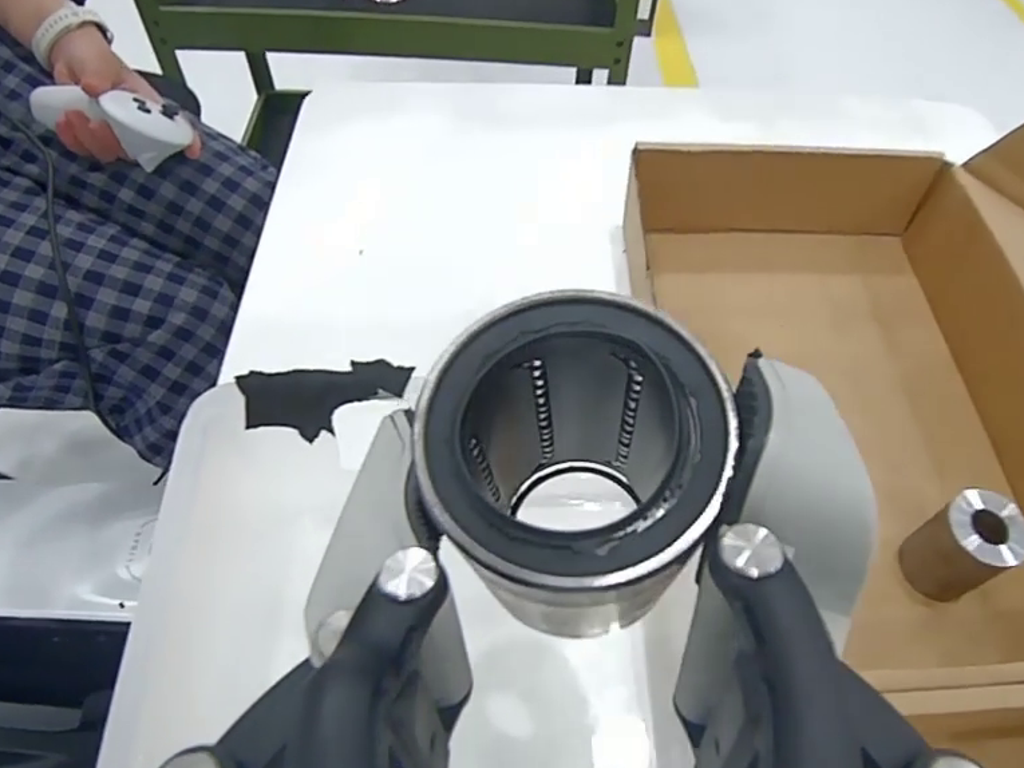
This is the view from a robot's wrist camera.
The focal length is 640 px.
Operator: Can you estimate how wide the metal cylinder @ (x=977, y=538) actually is in cm? Round it.
Robot: 4
Operator: What's the camera depth reading for the metal cylinder @ (x=977, y=538) in cm? Round it.
Robot: 28
Operator: length the metal cylinder @ (x=977, y=538) please
(Unit: cm) Round it.
Robot: 6
